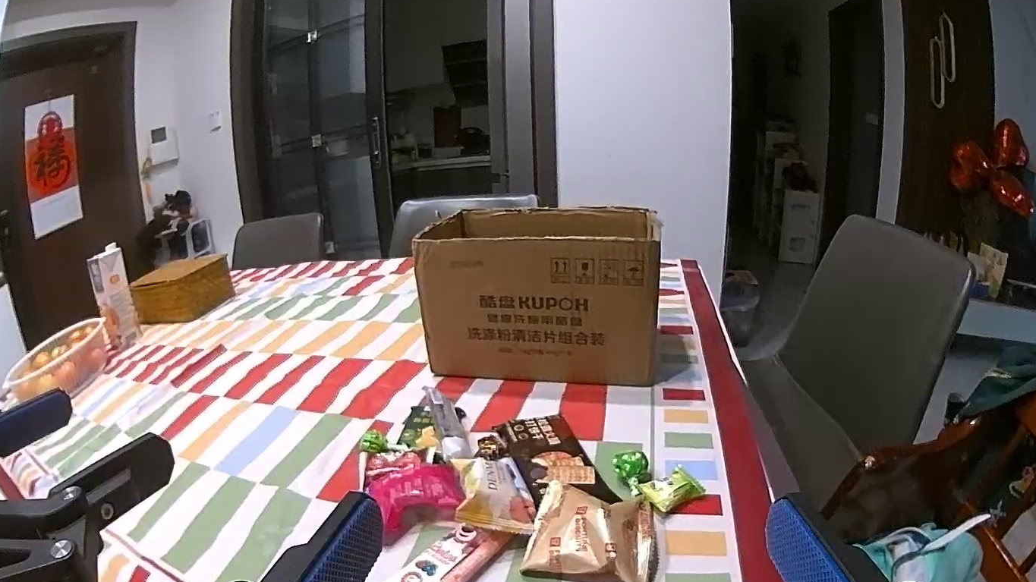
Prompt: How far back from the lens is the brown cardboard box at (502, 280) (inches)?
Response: About 16.5 in.

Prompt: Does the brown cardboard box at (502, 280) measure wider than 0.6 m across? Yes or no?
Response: no

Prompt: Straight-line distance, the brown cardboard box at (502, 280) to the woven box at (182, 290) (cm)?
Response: Roughly 73.3 cm.

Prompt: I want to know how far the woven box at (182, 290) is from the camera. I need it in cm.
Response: Depth: 66.0 cm.

